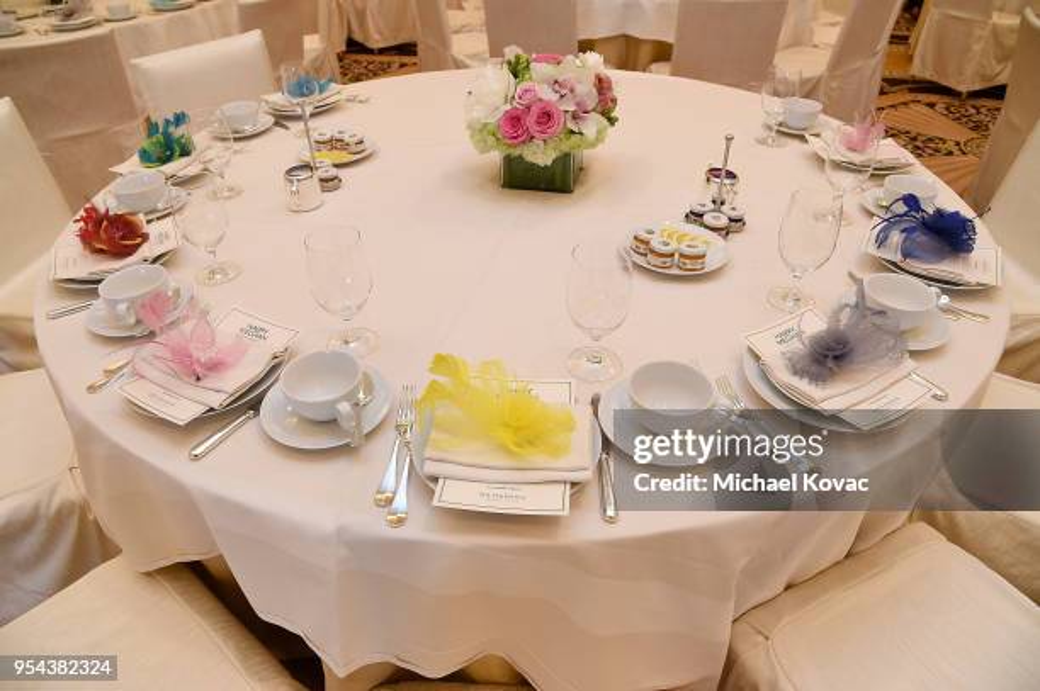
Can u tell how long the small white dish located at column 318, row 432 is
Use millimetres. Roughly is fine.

177 millimeters

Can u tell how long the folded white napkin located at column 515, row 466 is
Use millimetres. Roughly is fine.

209 millimeters

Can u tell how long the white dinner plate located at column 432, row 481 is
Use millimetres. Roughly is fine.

258 millimeters

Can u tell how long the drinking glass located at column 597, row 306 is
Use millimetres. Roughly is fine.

201 millimeters

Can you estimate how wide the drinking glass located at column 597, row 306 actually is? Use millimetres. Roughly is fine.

86 millimeters

